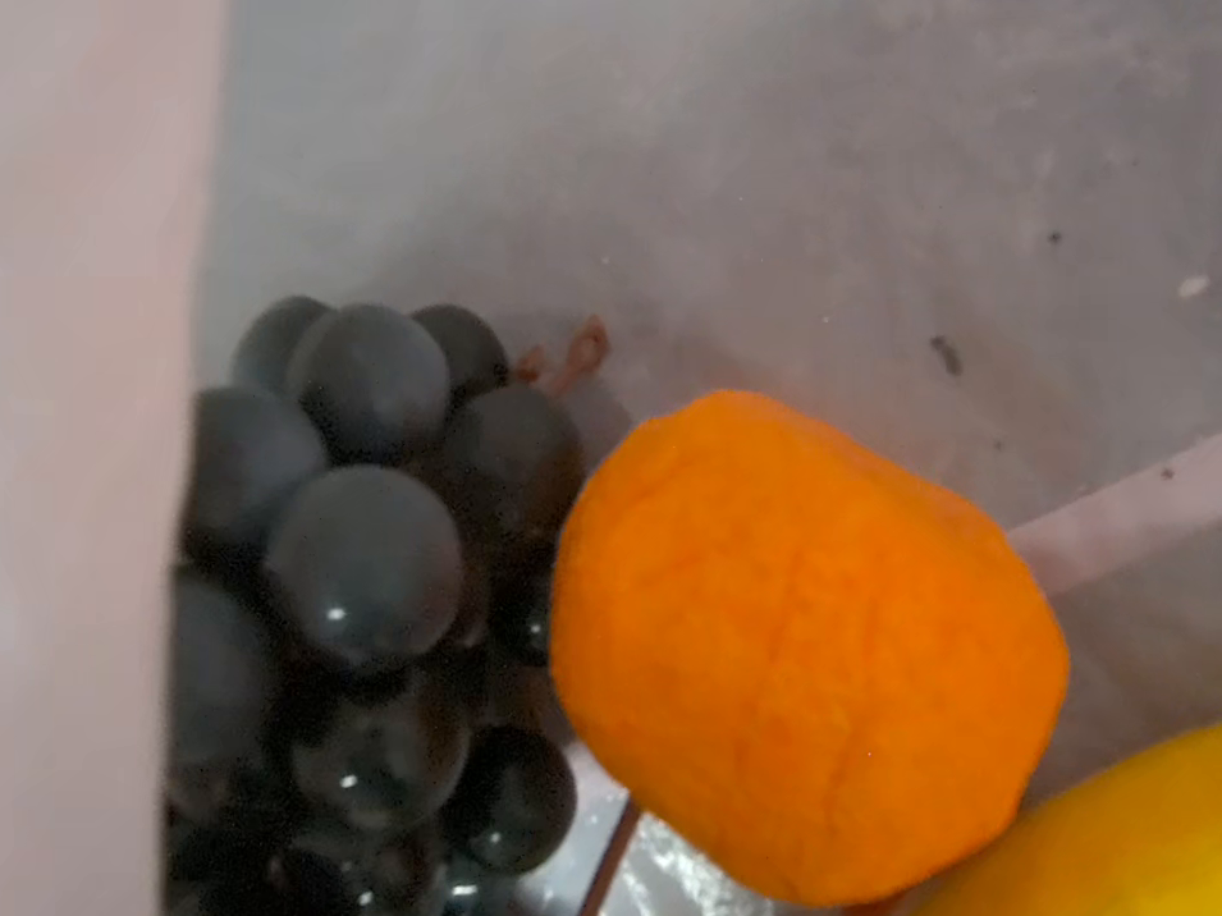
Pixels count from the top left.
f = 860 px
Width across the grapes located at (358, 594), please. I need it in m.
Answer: 0.017m
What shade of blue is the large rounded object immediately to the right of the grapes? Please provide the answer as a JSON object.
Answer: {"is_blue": false, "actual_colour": "orange"}
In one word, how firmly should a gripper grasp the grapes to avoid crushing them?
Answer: Gently
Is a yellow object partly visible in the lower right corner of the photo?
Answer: Yes, part of a smooth yellow object is visible in the lower right corner.
